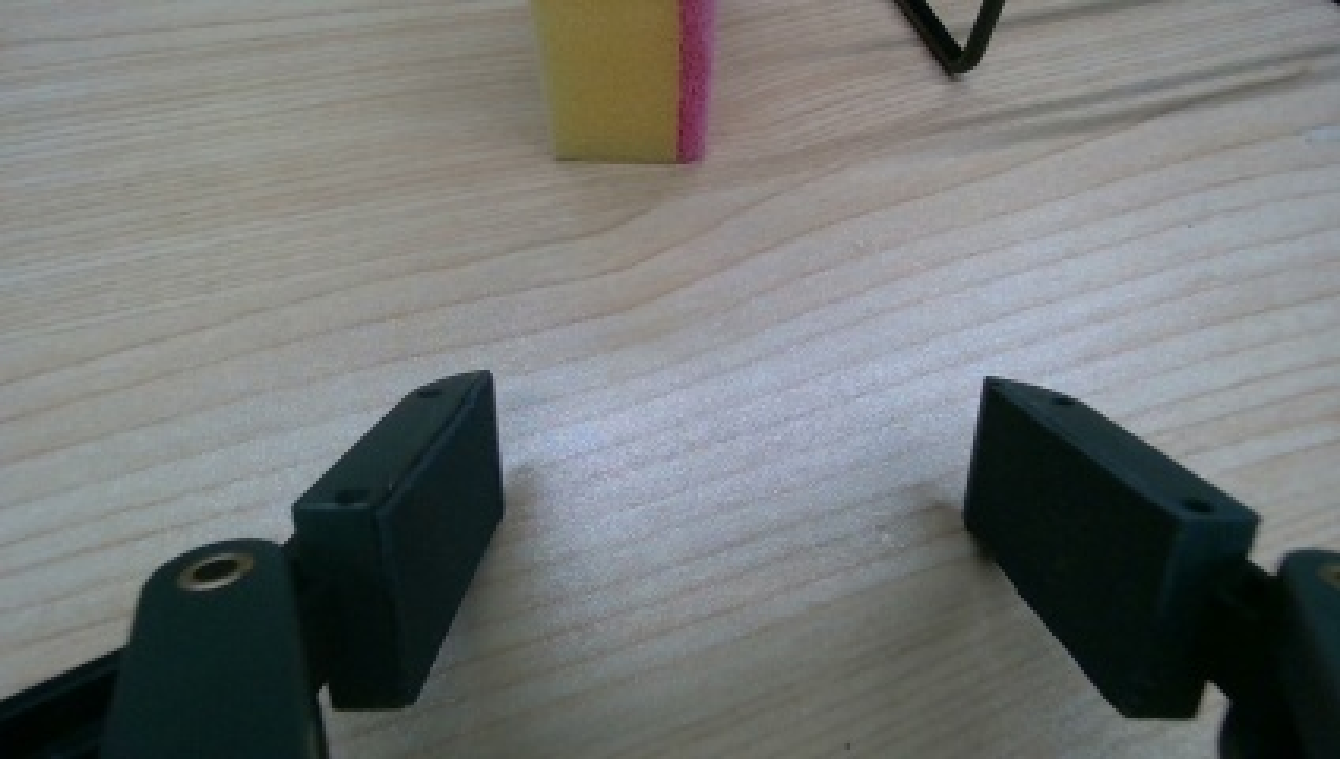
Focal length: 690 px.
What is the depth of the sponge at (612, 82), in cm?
12.4
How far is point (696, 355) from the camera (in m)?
0.119
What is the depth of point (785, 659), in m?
0.097
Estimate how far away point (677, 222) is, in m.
0.134
